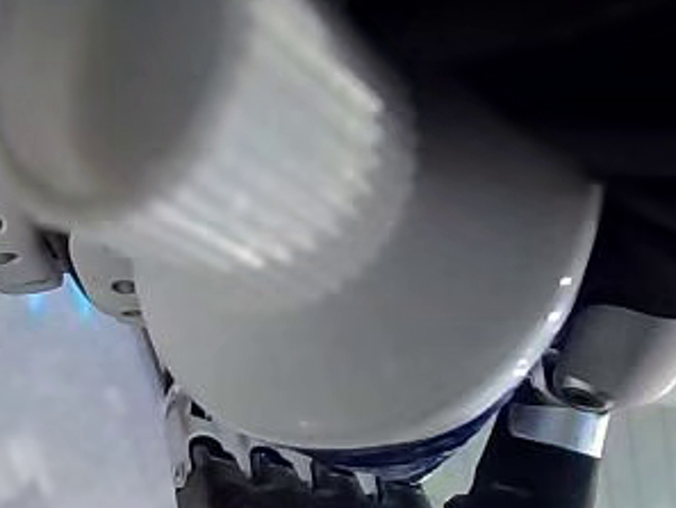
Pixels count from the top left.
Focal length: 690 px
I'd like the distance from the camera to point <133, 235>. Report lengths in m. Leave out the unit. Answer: 0.060
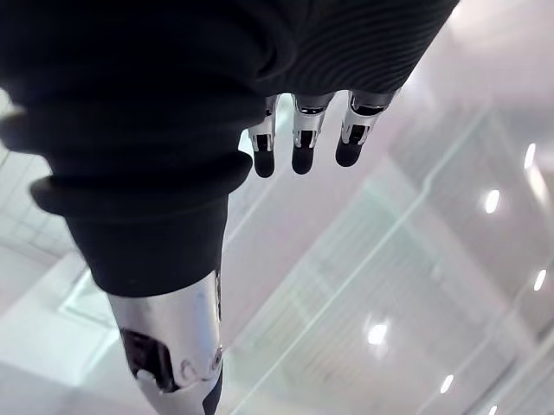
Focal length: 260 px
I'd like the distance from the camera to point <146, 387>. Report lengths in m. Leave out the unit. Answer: 0.075
